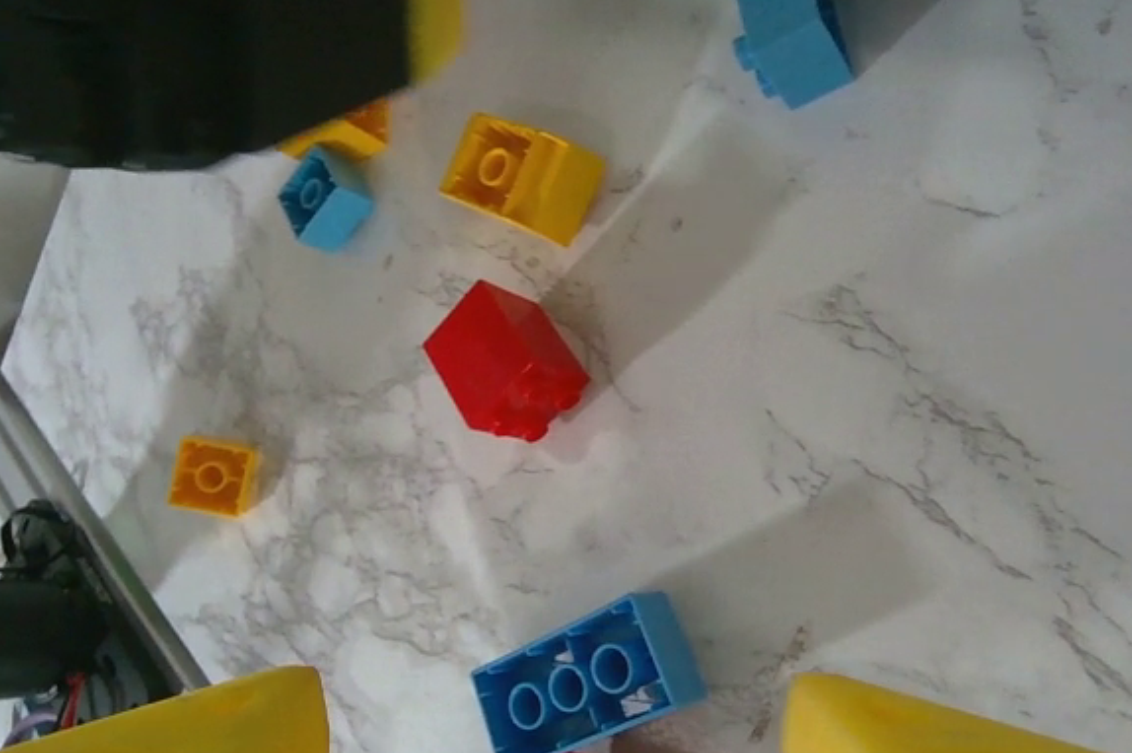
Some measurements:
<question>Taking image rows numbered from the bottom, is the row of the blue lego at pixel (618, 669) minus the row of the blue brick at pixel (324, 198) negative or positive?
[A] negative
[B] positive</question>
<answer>A</answer>
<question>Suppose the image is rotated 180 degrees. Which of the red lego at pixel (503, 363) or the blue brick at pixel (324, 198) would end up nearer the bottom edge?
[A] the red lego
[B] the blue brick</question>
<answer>B</answer>
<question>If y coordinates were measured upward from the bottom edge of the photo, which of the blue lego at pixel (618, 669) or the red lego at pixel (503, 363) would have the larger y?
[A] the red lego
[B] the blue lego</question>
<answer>A</answer>
